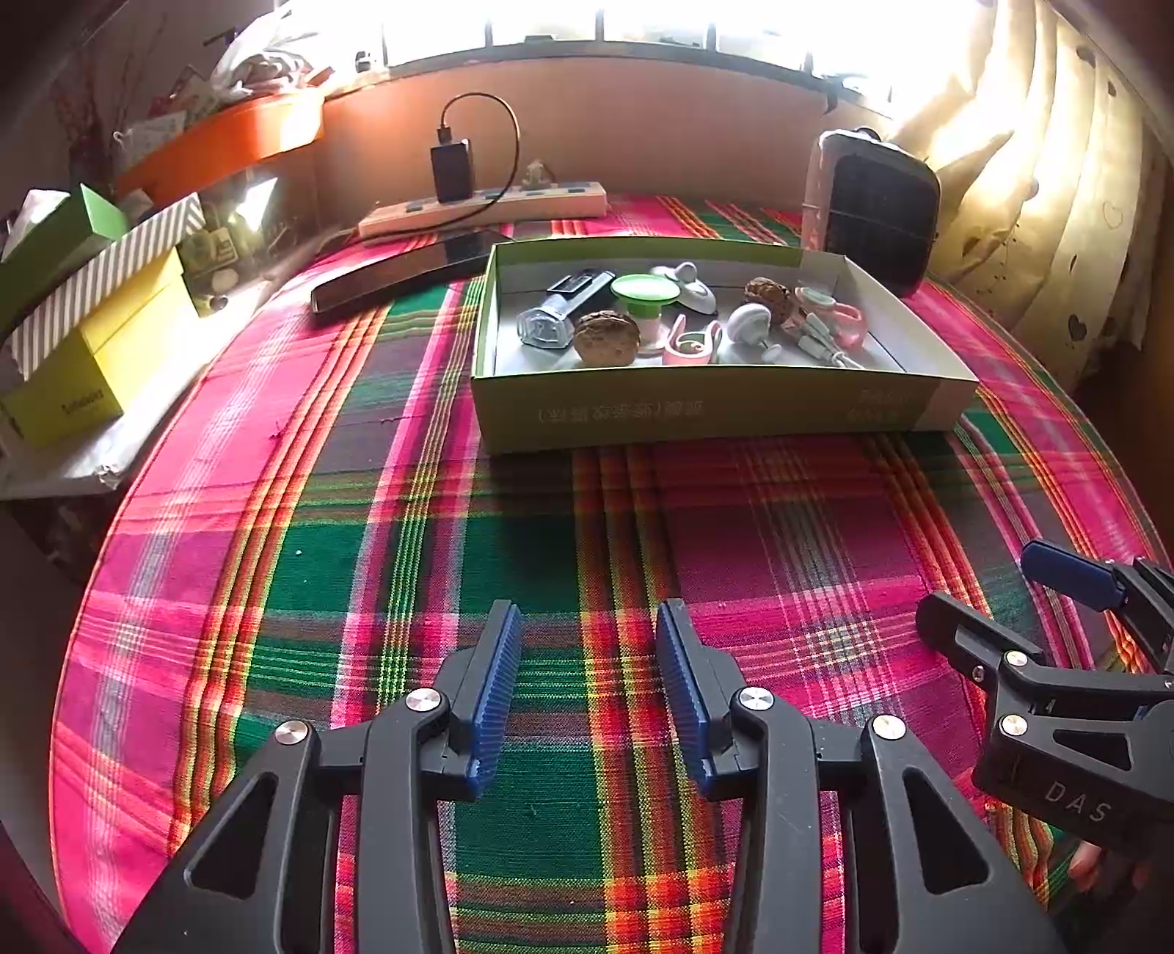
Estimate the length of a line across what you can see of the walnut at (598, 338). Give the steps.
True span: about 3.0 cm
Edges: (572, 340), (639, 336)
Span in the image = sqrt((639 - 572)^2 + (340 - 336)^2) = 67 px
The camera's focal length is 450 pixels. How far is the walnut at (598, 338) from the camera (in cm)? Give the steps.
Distance from the camera = focal length * true span / span in the image = 450 * 3.0 / 67 = 20.1 cm
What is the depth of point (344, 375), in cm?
21.2
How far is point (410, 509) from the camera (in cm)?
15.5
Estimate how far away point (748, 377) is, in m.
0.15
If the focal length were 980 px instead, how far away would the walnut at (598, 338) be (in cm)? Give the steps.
Distance from the camera = focal length * true span / span in the image = 980 * 3.0 / 67 = 43.9 cm
